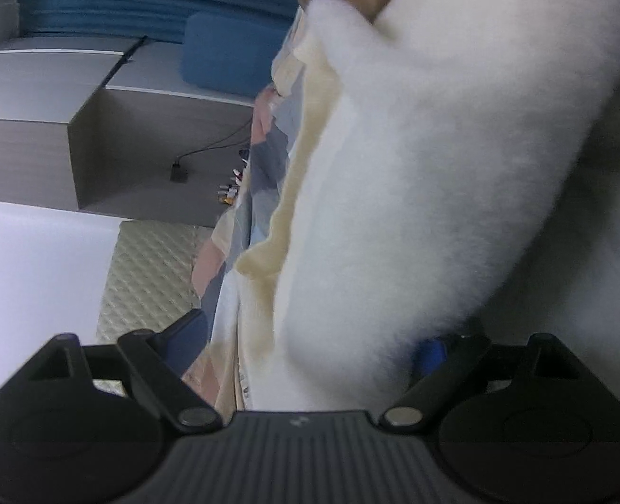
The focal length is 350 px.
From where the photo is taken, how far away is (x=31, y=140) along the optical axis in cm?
106.9

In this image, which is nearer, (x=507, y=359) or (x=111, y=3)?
(x=507, y=359)

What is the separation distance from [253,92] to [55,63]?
1.178 meters

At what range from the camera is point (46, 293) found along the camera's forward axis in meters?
1.180

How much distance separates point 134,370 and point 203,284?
103.4 centimetres

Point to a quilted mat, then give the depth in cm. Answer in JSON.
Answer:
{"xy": [149, 269], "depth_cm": 129.6}

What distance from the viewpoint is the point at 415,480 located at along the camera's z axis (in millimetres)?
43

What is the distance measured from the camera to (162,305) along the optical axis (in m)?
1.217

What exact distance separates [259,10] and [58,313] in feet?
6.668

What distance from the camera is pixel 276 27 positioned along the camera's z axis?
1.292 metres

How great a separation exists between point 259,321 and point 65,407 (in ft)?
1.241

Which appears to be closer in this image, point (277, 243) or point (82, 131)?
point (277, 243)

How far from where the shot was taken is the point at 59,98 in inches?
45.63

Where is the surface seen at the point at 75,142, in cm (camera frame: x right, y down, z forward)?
(-99.9, -45.1, 119.6)

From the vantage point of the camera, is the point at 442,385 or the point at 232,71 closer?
the point at 442,385

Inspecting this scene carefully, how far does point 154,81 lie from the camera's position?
1.478 metres

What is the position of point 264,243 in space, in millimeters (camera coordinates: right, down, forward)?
(-54, -10, 416)

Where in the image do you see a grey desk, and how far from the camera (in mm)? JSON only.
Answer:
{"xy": [35, 126], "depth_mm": 1033}

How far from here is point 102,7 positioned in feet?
5.230

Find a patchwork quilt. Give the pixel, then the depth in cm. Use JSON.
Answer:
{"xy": [262, 146], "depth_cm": 83.9}
